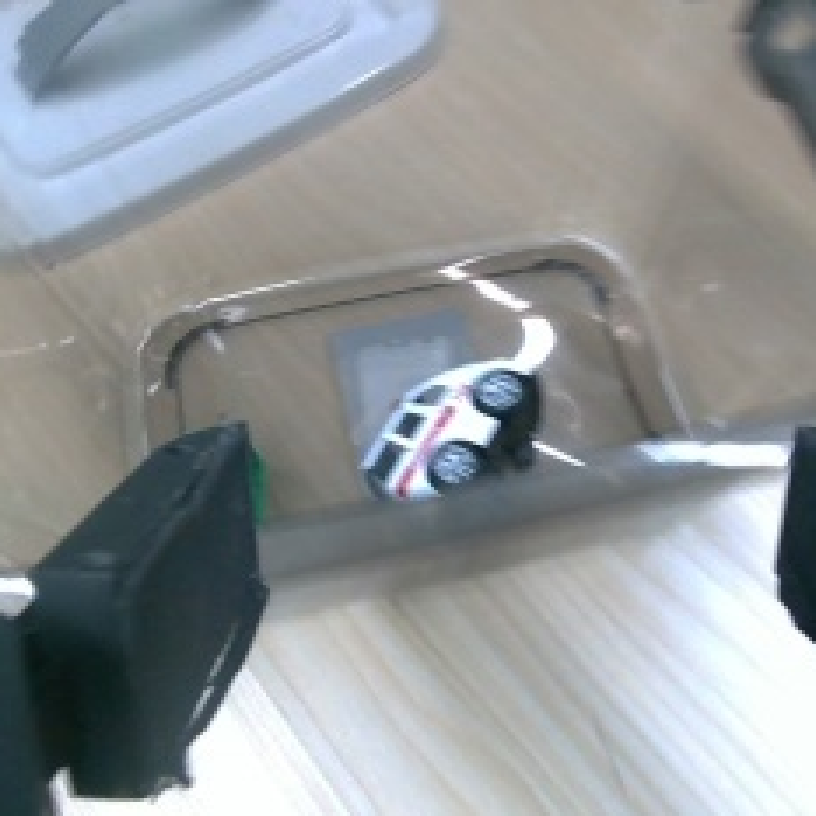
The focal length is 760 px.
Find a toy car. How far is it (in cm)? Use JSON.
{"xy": [464, 418], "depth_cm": 23.1}
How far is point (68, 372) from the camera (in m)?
0.284
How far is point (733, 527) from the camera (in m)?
0.266
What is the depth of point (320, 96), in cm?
33.0
